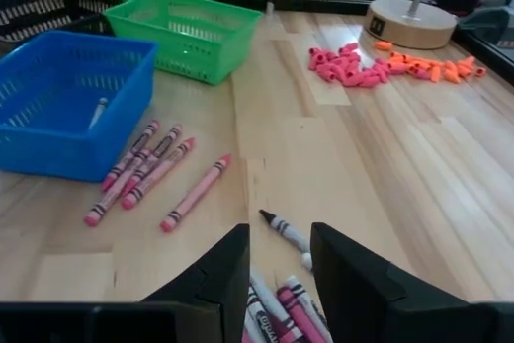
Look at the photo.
Fingers up or down in cam image for the blue basket located at [17, 114]:
Up
the blue basket located at [17, 114] observed depth:
27.3 centimetres
forward reach from fingertips to the pink crayon located at [198, 192]:
13.2 centimetres
lateral move to align with the pink crayon located at [198, 192]:
Left by 5.4 centimetres
lateral correction for the blue basket located at [17, 114]:
Left
